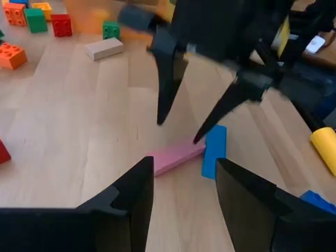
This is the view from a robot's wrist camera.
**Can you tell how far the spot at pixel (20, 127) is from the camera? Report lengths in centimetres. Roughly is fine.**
26

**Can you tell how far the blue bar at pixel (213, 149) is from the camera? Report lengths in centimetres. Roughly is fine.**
27

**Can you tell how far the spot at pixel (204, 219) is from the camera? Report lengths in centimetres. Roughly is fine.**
23

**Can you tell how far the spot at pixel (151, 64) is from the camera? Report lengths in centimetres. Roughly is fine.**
40

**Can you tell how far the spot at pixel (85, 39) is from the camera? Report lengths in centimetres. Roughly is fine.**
42

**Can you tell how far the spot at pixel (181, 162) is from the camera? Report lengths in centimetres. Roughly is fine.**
26

